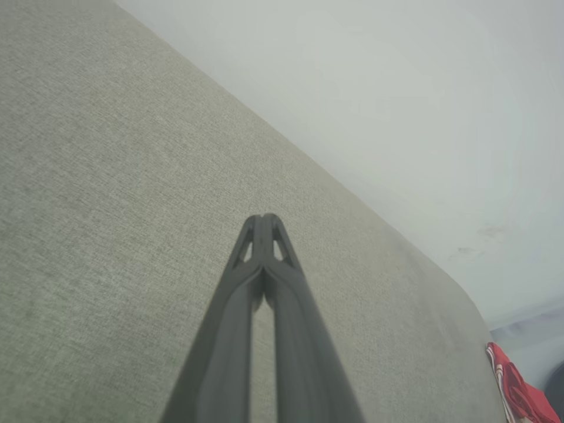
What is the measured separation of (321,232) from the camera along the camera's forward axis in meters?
0.35

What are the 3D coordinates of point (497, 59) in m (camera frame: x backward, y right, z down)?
(-0.544, 0.417, -0.296)

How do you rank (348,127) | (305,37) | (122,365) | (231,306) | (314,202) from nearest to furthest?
(231,306), (122,365), (314,202), (305,37), (348,127)

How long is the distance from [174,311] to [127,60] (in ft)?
0.89

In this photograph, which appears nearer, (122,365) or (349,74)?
(122,365)

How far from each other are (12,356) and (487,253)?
3.446ft

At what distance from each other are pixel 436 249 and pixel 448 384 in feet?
1.94

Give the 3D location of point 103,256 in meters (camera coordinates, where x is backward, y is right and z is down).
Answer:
(-0.173, -0.109, 0.027)

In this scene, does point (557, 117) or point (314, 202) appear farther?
point (557, 117)

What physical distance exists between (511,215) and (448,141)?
0.32 meters

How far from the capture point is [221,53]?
56.9 cm

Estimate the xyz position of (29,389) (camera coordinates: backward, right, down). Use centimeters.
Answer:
(-12.5, -11.5, 8.1)

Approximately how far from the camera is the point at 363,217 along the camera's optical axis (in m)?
0.47

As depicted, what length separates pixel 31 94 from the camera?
197 mm

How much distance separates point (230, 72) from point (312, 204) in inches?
15.20

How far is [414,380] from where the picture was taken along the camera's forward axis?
31.0 centimetres

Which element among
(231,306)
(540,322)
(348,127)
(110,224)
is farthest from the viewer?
(540,322)

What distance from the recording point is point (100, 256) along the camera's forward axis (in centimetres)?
17.1

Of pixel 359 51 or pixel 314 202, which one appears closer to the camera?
pixel 314 202

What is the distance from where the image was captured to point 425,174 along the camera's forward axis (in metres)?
0.72

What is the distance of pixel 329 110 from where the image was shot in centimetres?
63.0

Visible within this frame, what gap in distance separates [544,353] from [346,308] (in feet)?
3.83

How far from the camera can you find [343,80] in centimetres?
58.7
